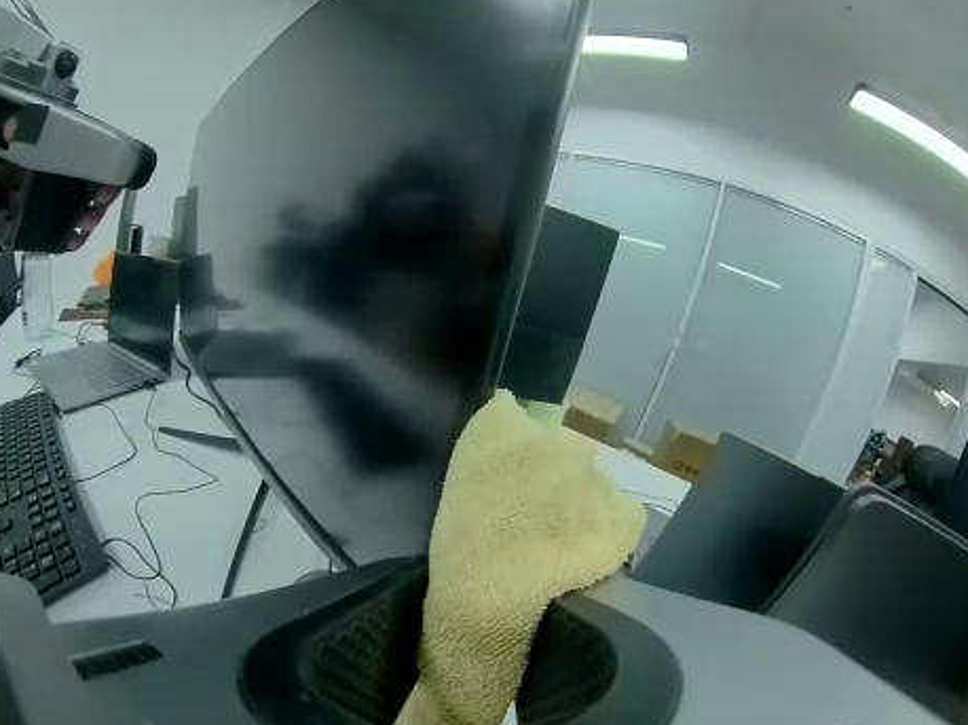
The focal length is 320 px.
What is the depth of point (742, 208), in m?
1.691
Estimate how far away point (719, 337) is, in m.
1.953
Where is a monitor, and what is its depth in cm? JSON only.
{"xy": [575, 250], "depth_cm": 55.8}
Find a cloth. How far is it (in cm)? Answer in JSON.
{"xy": [495, 578], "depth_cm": 6.8}
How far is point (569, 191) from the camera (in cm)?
228.1
